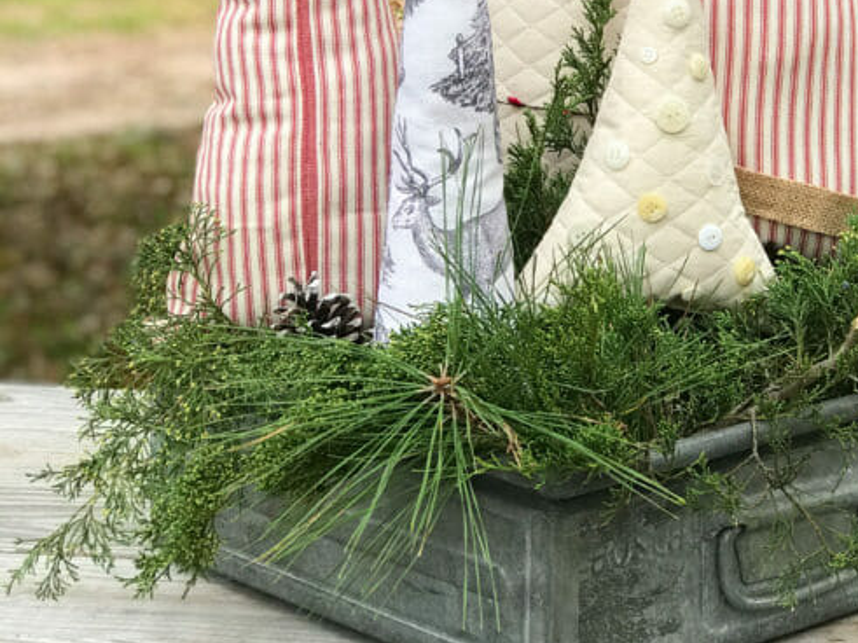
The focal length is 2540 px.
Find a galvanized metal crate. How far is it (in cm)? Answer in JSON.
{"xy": [656, 560], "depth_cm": 117.4}
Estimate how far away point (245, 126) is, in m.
1.298
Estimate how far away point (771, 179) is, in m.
1.332
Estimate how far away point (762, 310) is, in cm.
125.6
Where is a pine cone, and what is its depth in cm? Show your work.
Location: (318, 313)
Edges: (278, 304), (366, 329)
Span in the image = sqrt((366 - 278)^2 + (329 - 304)^2) = 91 px
Actual span ≈ 4.5 cm
Depth = focal length * actual span / span in the image = 2540 * 4.5 / 91 = 125.6 cm
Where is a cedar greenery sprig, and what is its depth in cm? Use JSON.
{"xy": [565, 102], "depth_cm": 139.1}
